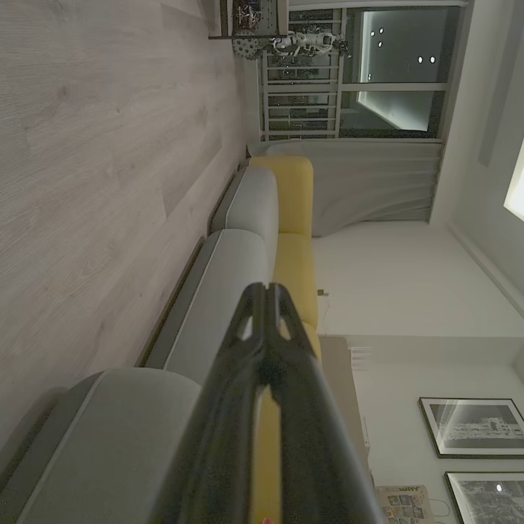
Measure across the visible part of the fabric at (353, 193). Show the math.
Physical size ≈ 91.6 cm
Endpoints: (353, 139), (353, 223)
Size in the image = 223 - 139 = 84 px
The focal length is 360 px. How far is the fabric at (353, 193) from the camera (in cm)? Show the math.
Depth = focal length · physical size / size in the image = 360 · 91.6 / 84 = 392.6 cm
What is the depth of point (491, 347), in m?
2.641
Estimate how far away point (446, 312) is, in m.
2.817
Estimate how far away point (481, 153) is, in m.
3.894
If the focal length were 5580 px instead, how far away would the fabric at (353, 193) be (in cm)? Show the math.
Depth = focal length · physical size / size in the image = 5580 · 91.6 / 84 = 6084.9 cm
